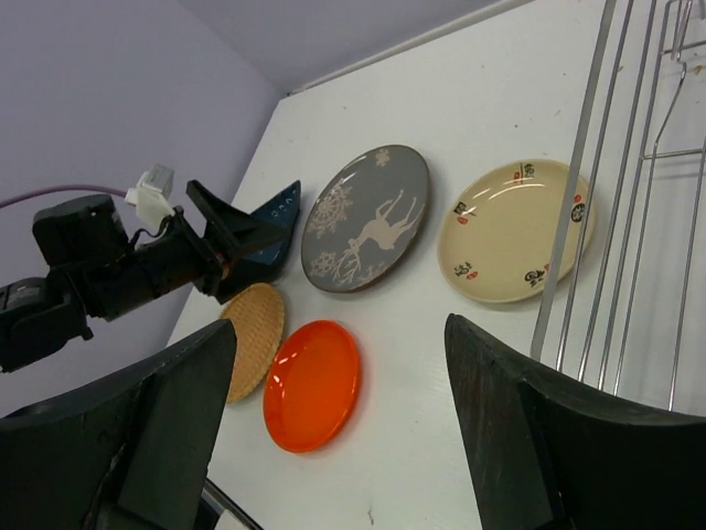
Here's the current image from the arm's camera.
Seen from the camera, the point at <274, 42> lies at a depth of 85 centimetres.
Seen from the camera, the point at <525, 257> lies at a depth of 39 centimetres.
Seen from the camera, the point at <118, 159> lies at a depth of 77 centimetres.
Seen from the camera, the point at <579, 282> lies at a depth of 36 centimetres.
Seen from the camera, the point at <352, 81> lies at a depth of 78 centimetres.
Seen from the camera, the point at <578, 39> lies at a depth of 47 centimetres.
